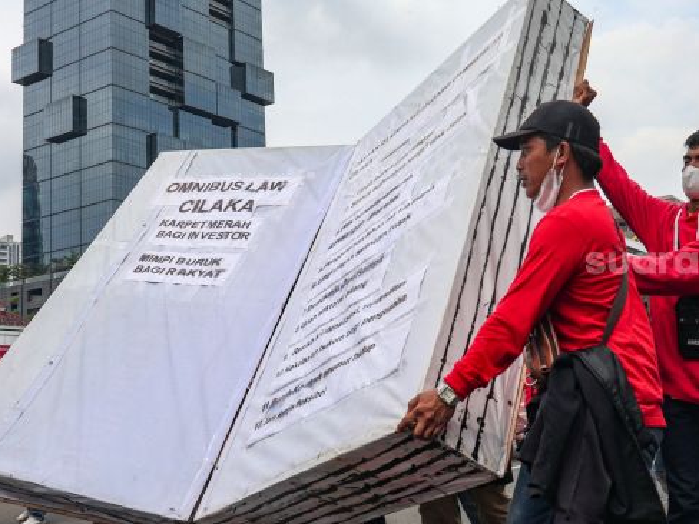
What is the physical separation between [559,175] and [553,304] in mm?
380

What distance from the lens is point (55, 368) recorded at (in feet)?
11.1

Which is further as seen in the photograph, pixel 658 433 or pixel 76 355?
pixel 76 355

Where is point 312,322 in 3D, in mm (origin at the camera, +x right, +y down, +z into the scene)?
(-126, 210, 2969)

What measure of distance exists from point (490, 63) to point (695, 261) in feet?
3.22

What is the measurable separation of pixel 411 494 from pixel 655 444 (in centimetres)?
69

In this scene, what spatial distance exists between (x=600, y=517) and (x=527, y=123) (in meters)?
1.08

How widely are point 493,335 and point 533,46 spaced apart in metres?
1.27

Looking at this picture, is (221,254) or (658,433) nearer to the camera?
(658,433)

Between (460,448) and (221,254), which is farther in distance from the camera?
(221,254)

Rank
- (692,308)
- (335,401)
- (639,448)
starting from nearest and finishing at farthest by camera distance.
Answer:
(639,448)
(335,401)
(692,308)

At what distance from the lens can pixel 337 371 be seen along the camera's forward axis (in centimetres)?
258

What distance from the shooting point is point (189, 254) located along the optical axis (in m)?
3.70

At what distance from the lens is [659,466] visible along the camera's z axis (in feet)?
10.5

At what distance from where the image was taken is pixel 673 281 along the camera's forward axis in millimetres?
2909

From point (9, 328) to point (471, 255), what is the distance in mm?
46354

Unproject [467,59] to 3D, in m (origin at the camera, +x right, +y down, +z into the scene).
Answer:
(0.46, -0.79, 3.34)

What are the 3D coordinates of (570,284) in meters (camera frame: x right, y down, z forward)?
(0.58, 0.06, 2.26)

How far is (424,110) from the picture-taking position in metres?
3.49

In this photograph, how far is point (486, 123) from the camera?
2799 mm

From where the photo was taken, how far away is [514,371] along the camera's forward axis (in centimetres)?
257

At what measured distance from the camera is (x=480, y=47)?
3.25m

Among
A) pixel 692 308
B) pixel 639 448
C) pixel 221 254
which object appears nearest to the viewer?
pixel 639 448
